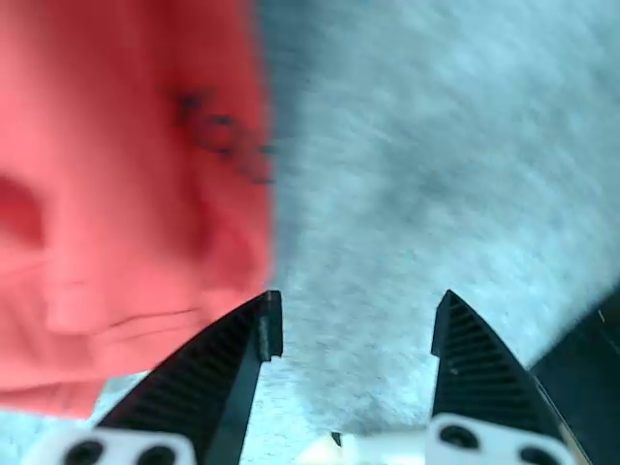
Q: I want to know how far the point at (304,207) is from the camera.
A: 160 millimetres
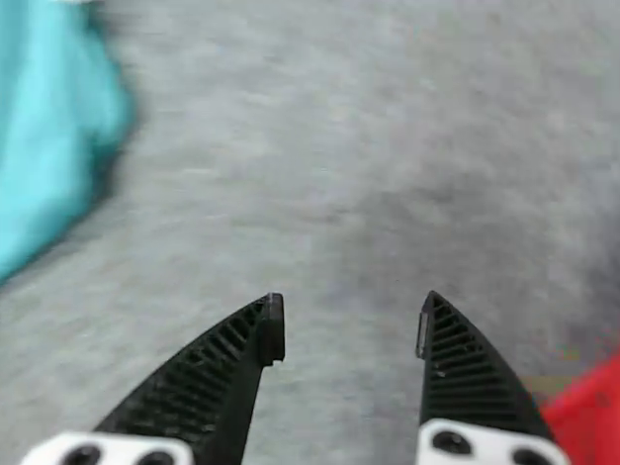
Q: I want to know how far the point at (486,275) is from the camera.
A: 202 millimetres
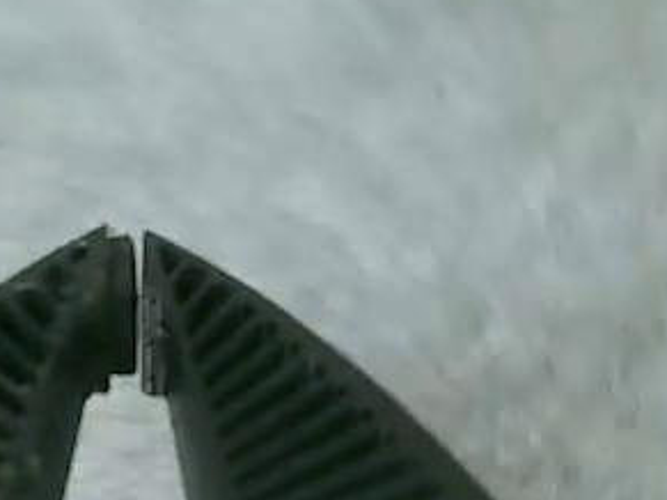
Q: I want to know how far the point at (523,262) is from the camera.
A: 229 millimetres
